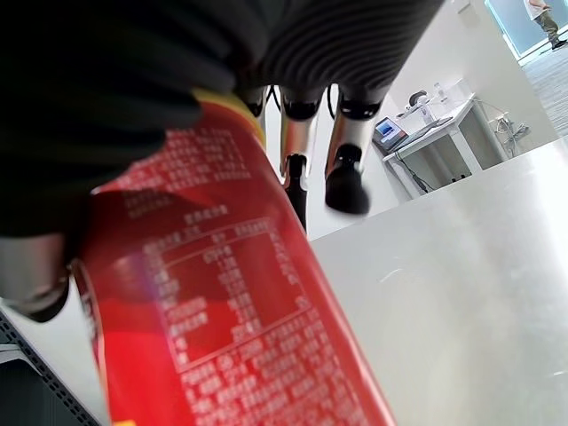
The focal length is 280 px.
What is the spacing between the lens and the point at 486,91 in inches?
58.55

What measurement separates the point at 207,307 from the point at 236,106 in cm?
5.9

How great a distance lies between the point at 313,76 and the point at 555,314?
0.18 m

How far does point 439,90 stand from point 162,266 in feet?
5.75

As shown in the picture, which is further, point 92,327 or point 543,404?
point 543,404

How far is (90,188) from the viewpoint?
56 millimetres

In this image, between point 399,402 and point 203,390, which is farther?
point 399,402

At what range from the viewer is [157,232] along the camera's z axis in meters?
0.07

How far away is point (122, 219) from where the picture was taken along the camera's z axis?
0.215 feet

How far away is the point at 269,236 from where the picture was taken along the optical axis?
72 millimetres

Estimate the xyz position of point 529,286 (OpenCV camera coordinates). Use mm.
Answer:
(156, 36, 169)

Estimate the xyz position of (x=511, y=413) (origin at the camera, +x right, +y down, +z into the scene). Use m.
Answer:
(0.106, 0.082, 0.122)

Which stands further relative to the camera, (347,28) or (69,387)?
(69,387)

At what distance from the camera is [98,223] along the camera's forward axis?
6.6 centimetres

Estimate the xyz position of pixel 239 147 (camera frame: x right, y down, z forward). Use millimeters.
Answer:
(-9, -22, 80)

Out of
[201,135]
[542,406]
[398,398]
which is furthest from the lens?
[398,398]

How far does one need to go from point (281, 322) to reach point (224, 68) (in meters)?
0.06

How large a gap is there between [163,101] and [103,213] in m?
0.03

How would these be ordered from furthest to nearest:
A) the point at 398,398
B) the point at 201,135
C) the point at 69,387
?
the point at 69,387
the point at 398,398
the point at 201,135

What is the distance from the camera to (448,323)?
0.600 ft

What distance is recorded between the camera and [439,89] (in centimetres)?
141.5

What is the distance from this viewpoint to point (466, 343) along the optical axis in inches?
6.43
